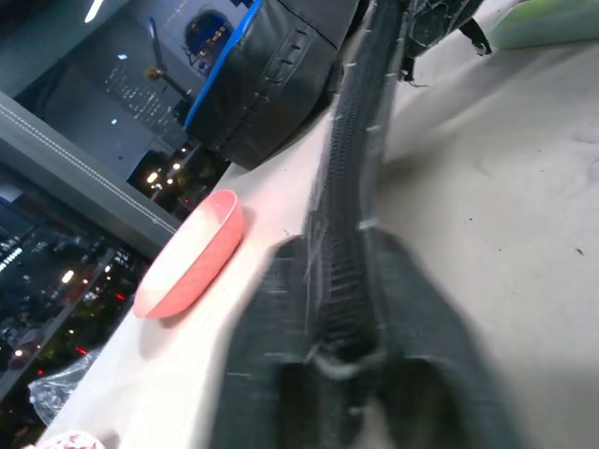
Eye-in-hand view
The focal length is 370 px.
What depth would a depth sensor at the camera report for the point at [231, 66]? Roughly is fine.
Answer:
38 cm.
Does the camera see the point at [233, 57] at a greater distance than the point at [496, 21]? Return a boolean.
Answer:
True
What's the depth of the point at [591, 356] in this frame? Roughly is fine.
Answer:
8 cm.
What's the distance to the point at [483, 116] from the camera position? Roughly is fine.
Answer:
18 cm.
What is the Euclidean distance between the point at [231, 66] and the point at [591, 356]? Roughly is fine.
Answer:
38 cm.
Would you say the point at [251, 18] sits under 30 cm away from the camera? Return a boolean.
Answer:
False
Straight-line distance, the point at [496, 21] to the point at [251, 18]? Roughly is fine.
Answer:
23 cm.
